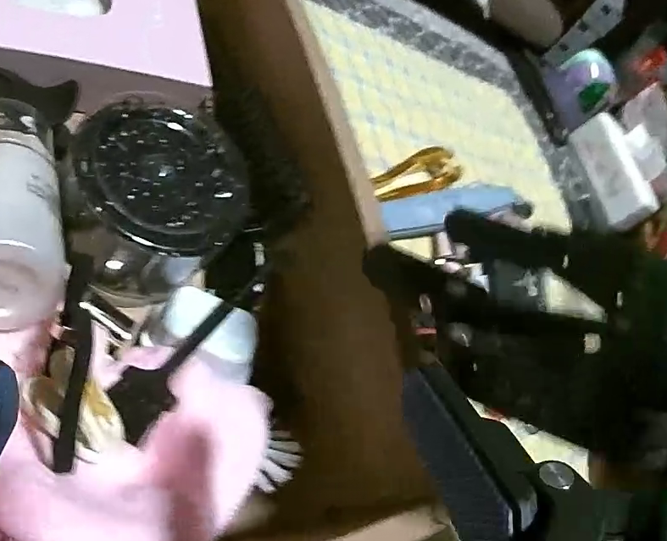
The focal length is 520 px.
Point 611,254 is at a depth of 20.6 centimeters.
Relative to the camera, point 543,413 sits at a depth of 14.3 centimeters.
The segment joining point 249,223 and point 625,131 has a length of 79.1 centimeters.
Point 66,225 and point 543,413 sit about 18.5 centimeters from each other.
The distance from the camera to point 107,506 is 13.4 centimeters.
Seen from the camera, point 249,223 lies at a depth of 26.0 centimeters.
Point 66,225 appears at a camera distance of 18.8 centimeters.
The vector from point 107,506 to point 611,254 has a length of 21.3 centimeters.
